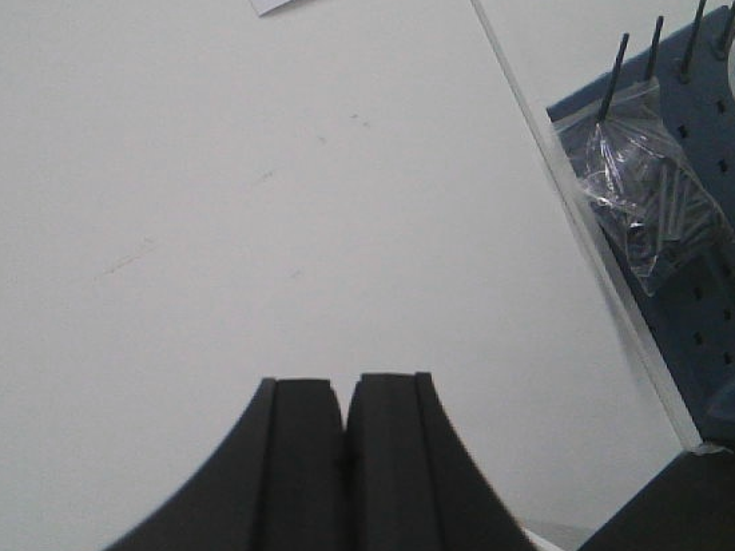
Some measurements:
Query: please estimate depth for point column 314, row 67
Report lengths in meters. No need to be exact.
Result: 0.81 m
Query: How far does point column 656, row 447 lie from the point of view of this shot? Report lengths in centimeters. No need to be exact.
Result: 103 cm
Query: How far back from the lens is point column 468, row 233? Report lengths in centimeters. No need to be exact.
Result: 90 cm
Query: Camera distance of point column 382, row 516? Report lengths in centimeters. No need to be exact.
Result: 8 cm
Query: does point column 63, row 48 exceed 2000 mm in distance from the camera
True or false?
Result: false
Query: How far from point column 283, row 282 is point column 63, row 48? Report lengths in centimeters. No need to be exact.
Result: 35 cm
